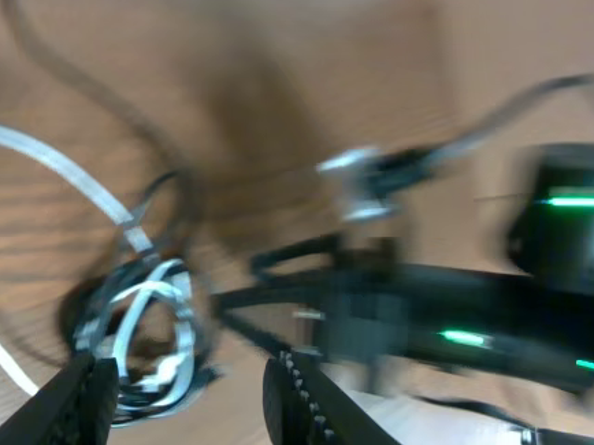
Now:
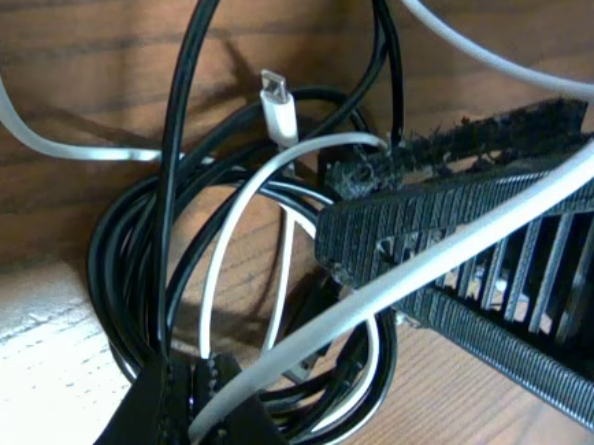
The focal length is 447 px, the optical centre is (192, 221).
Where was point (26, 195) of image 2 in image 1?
out of view
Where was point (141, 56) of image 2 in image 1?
out of view
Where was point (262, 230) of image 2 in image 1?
[31, 309]
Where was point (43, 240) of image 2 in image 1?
out of view
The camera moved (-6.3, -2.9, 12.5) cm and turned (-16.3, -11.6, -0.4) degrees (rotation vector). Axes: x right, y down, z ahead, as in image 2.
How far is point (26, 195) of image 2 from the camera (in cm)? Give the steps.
Same point in image 1: out of view, so can't triangulate
Depth by eye ≈ 11.2 cm
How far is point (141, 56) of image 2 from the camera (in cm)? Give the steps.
Same point in image 1: out of view, so can't triangulate
Depth by eye ≈ 12.2 cm
